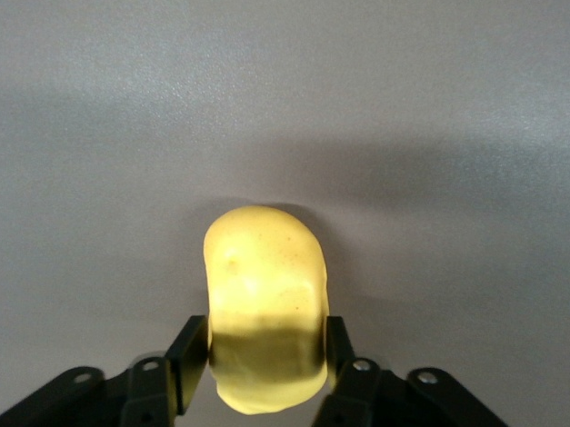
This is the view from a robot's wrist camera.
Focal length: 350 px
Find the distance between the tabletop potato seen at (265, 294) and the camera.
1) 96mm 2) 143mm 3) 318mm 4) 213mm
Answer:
2) 143mm
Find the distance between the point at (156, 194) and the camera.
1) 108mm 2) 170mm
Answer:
2) 170mm
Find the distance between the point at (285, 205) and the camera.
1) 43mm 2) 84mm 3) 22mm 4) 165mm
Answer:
4) 165mm
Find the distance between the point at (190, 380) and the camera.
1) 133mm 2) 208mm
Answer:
1) 133mm
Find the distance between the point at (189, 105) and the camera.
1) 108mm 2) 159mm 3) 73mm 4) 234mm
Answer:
2) 159mm
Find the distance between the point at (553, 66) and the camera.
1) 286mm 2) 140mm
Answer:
2) 140mm
